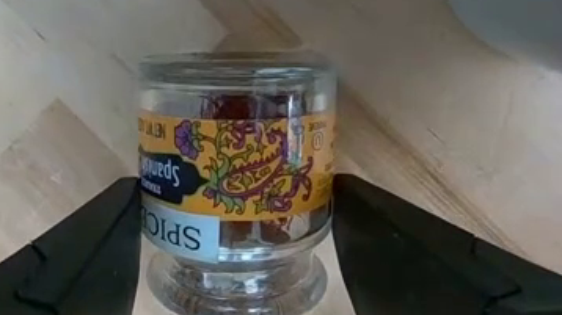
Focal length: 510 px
estimated depth of pixel column 553, row 116: 13 cm
range to pixel column 80, row 19: 12 cm
distance camera to pixel column 168, row 246: 10 cm
viewer distance to pixel column 22, row 72: 12 cm
estimated 3D distance, pixel column 80, row 19 to pixel column 553, row 116: 12 cm
lens-to-pixel column 131, row 49 distance: 12 cm
pixel column 454, row 27 to pixel column 468, row 157 dist: 3 cm
pixel column 454, row 27 z distance from camera: 12 cm
